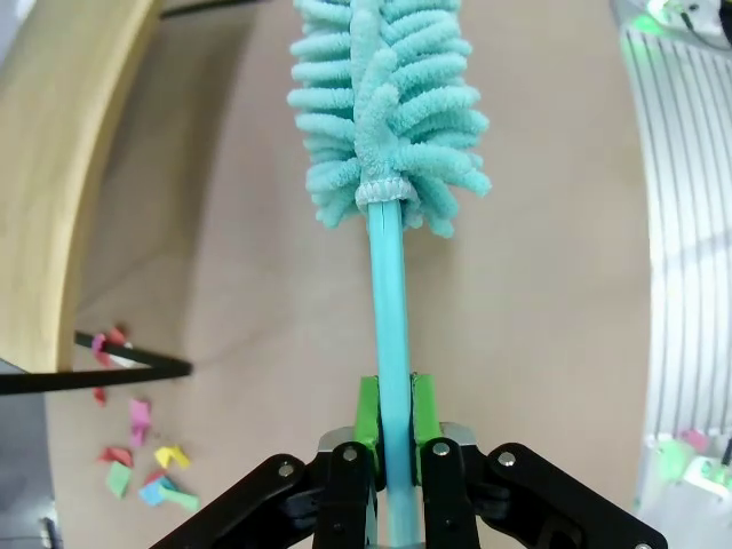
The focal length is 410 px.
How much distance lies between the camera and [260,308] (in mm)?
338

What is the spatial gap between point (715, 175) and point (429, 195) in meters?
0.560

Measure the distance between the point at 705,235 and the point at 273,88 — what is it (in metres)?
0.547

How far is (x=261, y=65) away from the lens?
0.370 m

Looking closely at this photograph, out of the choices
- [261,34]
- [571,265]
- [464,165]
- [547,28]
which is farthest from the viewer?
[261,34]

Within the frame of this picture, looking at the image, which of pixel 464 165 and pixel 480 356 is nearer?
pixel 464 165

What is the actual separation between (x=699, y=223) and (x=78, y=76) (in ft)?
2.192

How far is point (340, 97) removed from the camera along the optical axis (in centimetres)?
11.8

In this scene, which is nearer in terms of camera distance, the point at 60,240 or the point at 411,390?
the point at 411,390

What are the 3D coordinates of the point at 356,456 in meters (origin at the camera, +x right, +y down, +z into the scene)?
(-0.003, 0.045, 0.101)

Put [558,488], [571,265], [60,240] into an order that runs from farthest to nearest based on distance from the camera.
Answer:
[571,265] → [60,240] → [558,488]

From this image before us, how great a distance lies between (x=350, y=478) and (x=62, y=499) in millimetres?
481

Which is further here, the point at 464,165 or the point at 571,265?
the point at 571,265

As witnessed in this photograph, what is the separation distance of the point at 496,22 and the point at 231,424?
1.489 ft

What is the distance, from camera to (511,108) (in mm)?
332

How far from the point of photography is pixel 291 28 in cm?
37.2

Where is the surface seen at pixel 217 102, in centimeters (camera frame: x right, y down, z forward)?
(-15.2, -18.0, 37.2)

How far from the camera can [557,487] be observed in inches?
3.23

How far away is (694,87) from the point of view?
1.436 feet

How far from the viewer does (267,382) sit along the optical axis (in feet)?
1.082

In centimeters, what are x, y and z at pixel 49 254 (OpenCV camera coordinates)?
(-18.7, -1.6, 19.2)

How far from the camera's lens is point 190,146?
0.369 metres

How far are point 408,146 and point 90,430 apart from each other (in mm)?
426
